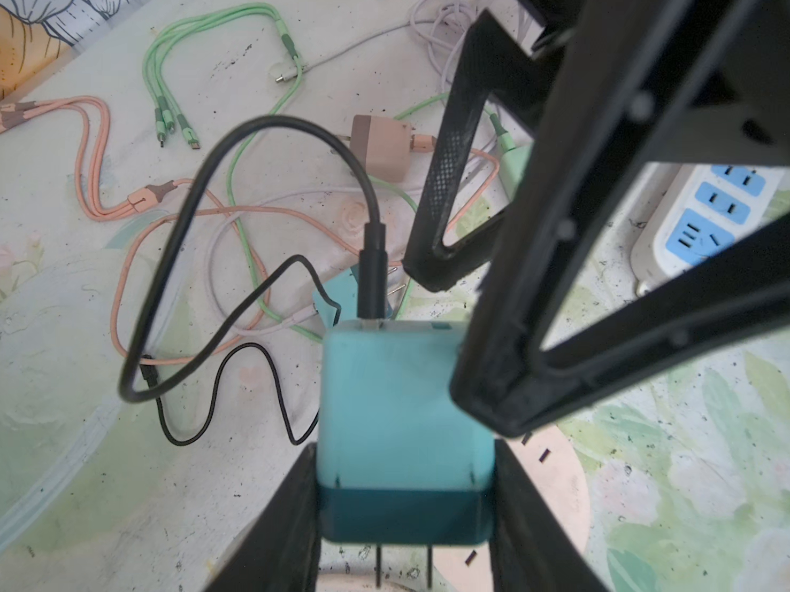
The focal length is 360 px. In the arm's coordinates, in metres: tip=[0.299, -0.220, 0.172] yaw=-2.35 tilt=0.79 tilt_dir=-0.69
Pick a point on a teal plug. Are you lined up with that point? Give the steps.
Teal plug: at (403, 428)
Where the gripper would land if lowered straight down: (403, 467)
Gap right in the picture ~ 0.002 m
Gap up in the picture ~ 0.011 m
Picture right, in the arm's axes = (cos(yaw), sin(yaw)) = (cos(-2.35), sin(-2.35)) = (-0.703, -0.711)
Picture up, in the arm's axes = (-sin(yaw), cos(yaw)) = (0.711, -0.703)
Move = gap right * picture right + gap up * picture up = 0.002 * (-0.703, -0.711) + 0.011 * (0.711, -0.703) = (0.006, -0.009) m
Goal = tip + move = (0.299, -0.220) + (0.006, -0.009) = (0.305, -0.229) m
Distance to move = sqrt(0.006**2 + (-0.009)**2) = 0.011 m
Lined up (within 0.02 m)? 0.011 < 0.02, so yes
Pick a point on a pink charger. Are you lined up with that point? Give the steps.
Pink charger: at (383, 145)
Where the gripper would land if lowered straight down: (403, 467)
Gap right in the picture ~ -0.025 m
Gap up in the picture ~ 0.182 m
Picture right, in the arm's axes = (cos(yaw), sin(yaw)) = (cos(-2.35), sin(-2.35)) = (-0.703, -0.711)
Picture up, in the arm's axes = (-sin(yaw), cos(yaw)) = (0.711, -0.703)
Move = gap right * picture right + gap up * picture up = -0.025 * (-0.703, -0.711) + 0.182 * (0.711, -0.703) = (0.147, -0.110) m
Goal = tip + move = (0.299, -0.220) + (0.147, -0.110) = (0.446, -0.330) m
Distance to move = sqrt(0.147**2 + (-0.110)**2) = 0.184 m
Lined up (within 0.02 m)? 0.184 >= 0.02, so no
